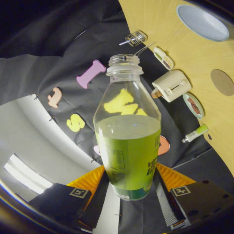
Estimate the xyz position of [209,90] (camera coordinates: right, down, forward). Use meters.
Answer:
(0.415, -0.151, 0.323)

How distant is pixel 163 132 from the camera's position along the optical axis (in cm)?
87.7

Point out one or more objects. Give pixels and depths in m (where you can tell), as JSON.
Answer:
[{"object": "wire basket", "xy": [134, 38]}, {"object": "clear plastic bottle", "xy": [128, 130]}, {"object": "small tray", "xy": [163, 58], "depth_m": 0.487}, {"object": "pale blue cup", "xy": [202, 23]}, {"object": "green-capped tube", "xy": [196, 133], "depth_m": 0.601}, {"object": "ceiling light strip", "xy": [27, 178]}]

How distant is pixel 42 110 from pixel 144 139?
62.04 inches

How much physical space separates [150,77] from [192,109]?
430 millimetres

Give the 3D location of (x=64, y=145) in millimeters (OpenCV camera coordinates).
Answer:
(-819, 496, 1424)

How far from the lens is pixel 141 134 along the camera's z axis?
71 mm

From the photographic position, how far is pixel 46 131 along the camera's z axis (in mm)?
1373

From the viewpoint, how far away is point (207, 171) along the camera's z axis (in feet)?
1.836

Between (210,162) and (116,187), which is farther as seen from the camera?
(210,162)

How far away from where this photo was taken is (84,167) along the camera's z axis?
5.234 feet

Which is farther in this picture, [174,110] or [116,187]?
[174,110]

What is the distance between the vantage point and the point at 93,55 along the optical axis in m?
0.714

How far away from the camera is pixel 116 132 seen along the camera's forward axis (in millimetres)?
72

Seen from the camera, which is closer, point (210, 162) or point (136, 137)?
point (136, 137)

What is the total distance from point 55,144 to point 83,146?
622mm

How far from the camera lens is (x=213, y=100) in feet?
1.088

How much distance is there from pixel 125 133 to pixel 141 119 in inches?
0.62
